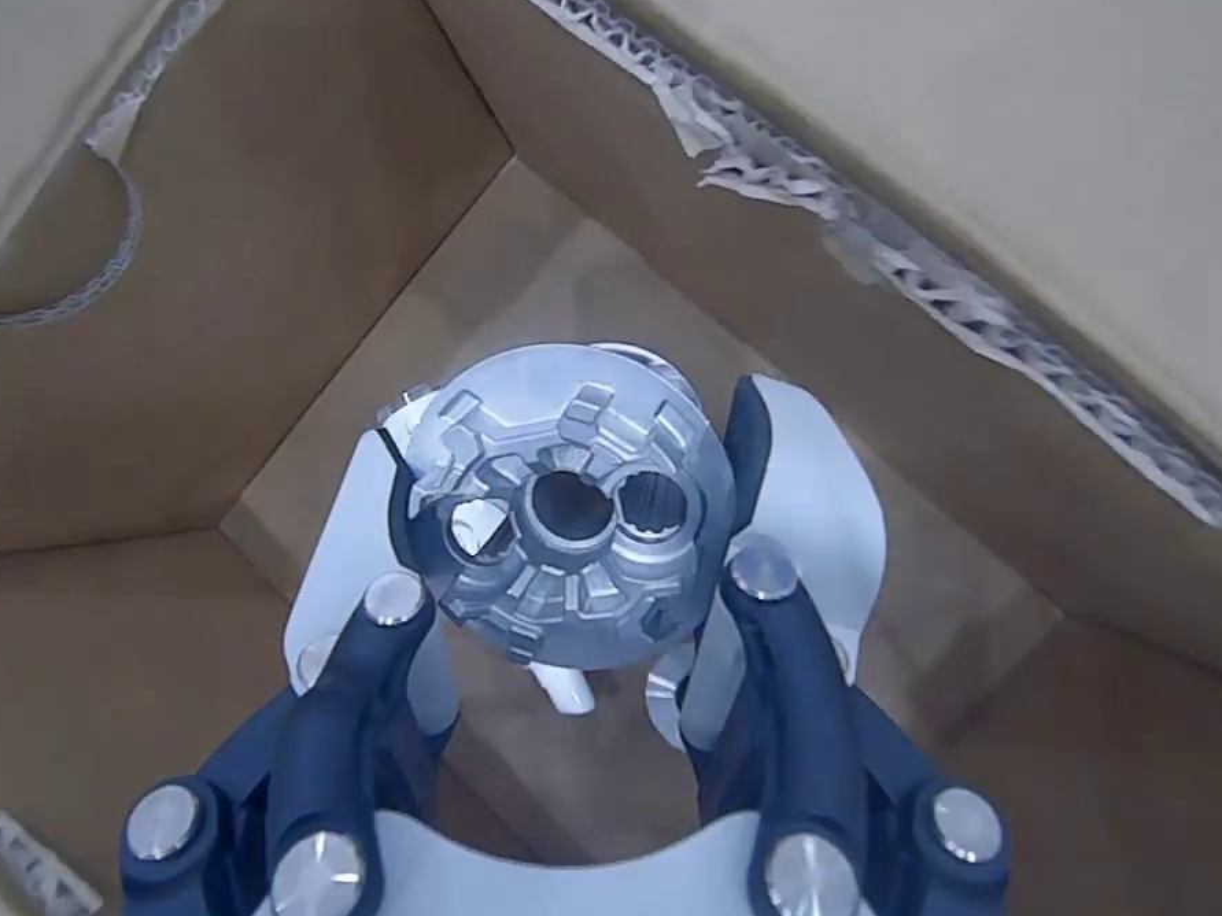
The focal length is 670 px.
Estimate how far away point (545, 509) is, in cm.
10.3
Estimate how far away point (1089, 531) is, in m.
0.153
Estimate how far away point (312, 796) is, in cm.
6.4
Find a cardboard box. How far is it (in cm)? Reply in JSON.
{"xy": [1021, 77], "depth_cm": 10.6}
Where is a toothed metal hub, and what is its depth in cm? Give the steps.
Pixel: (569, 505)
Edge pixels: (569, 346), (569, 665)
Apparent size = 665 - 346 = 319 px
True size ≈ 5.2 cm
Distance from the camera = focal length * true size / apparent size = 670 * 5.2 / 319 = 10.9 cm
